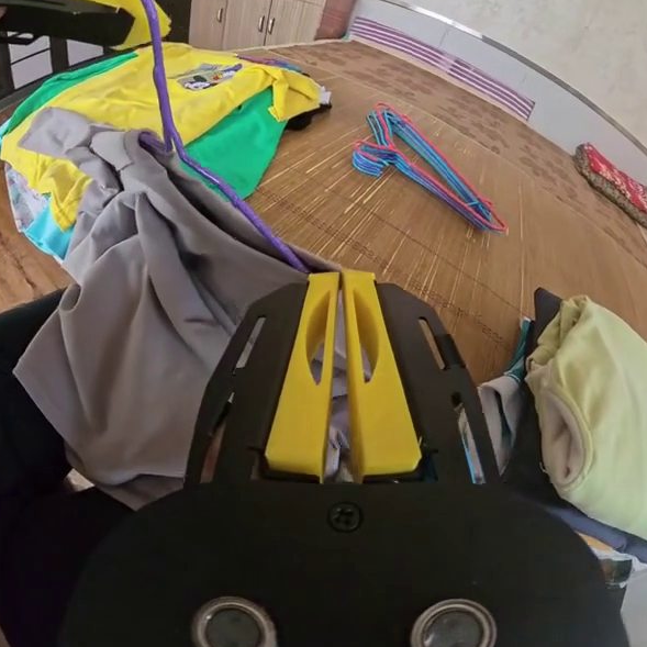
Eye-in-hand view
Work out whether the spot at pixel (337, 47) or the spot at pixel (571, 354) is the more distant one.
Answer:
the spot at pixel (337, 47)
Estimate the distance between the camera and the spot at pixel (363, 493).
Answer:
5.3 cm
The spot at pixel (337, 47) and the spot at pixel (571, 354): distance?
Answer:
197.7 cm
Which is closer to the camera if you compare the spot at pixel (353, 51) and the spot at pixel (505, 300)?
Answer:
the spot at pixel (505, 300)
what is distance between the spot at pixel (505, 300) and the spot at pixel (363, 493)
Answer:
56.7 cm
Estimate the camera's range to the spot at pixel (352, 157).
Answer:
62.5 cm
